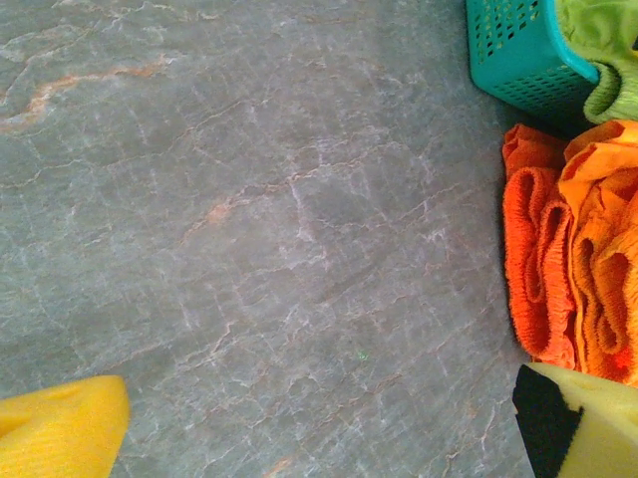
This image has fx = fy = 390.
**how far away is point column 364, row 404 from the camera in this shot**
29.1 centimeters

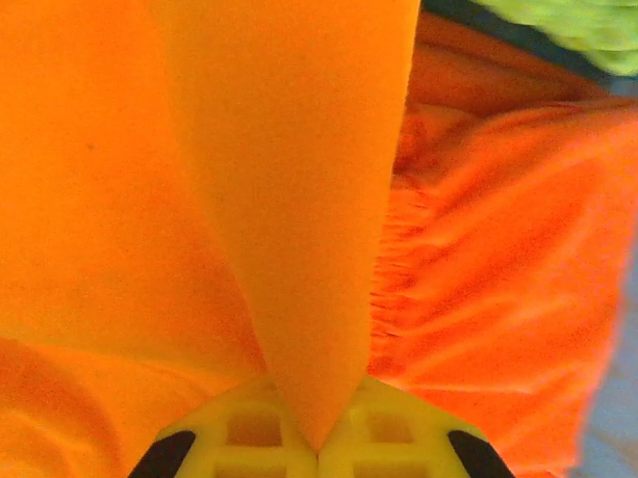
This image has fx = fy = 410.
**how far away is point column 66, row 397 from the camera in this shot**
13.0 centimeters

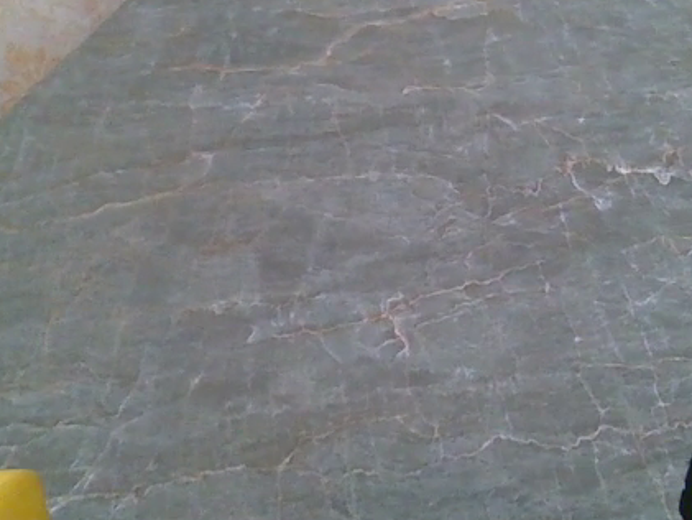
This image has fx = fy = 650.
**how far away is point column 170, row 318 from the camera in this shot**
21.4 centimeters

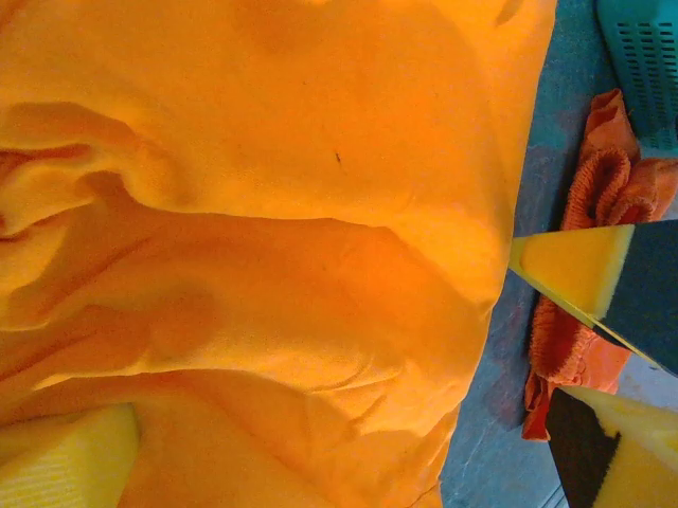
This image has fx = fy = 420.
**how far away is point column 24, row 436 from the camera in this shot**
7.3 centimeters

